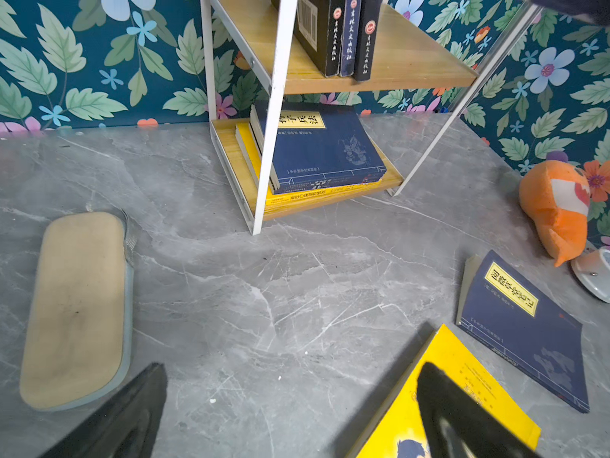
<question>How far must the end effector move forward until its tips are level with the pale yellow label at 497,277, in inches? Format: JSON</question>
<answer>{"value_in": 10.2}</answer>
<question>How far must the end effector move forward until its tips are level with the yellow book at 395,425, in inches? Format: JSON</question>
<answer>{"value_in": 3.4}</answer>
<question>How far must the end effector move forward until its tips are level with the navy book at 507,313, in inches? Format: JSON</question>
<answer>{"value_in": 8.8}</answer>
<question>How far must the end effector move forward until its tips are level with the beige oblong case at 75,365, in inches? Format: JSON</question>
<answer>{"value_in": 3.2}</answer>
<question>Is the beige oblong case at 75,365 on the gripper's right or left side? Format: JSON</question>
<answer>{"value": "left"}</answer>
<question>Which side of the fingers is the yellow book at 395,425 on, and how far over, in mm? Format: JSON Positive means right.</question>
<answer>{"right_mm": 106}</answer>
